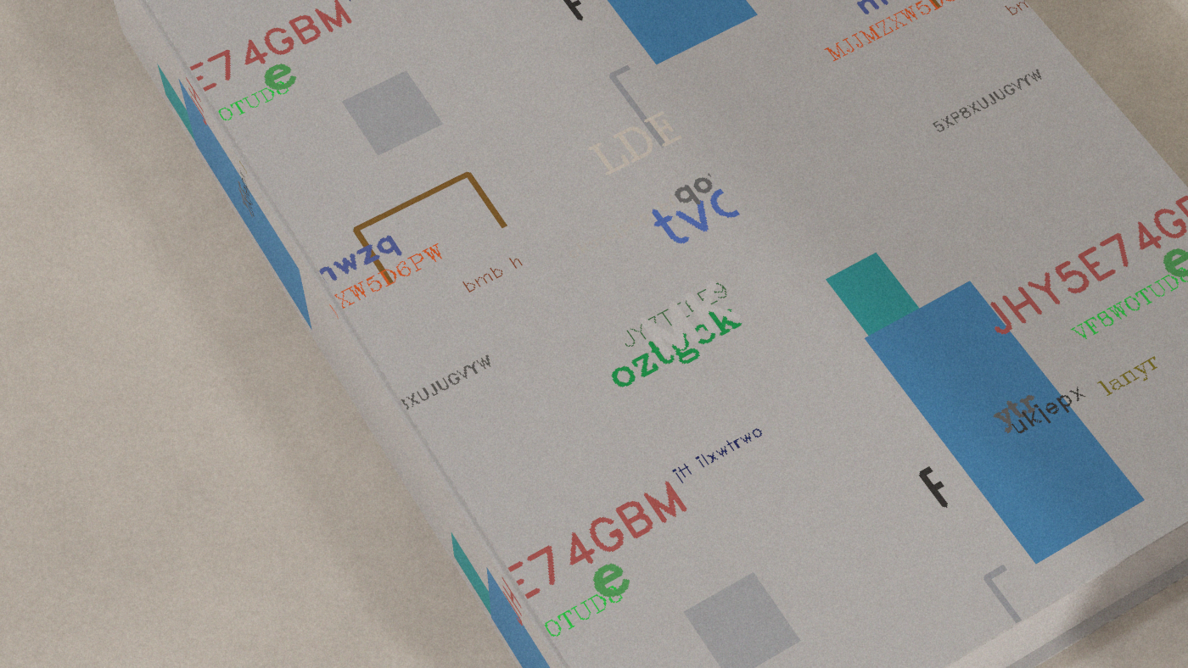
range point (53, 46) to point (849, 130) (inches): 6
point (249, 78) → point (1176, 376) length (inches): 6
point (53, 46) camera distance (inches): 15
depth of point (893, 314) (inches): 13
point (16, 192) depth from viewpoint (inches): 15
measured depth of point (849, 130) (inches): 14
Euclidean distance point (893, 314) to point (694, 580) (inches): 2
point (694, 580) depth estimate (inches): 12
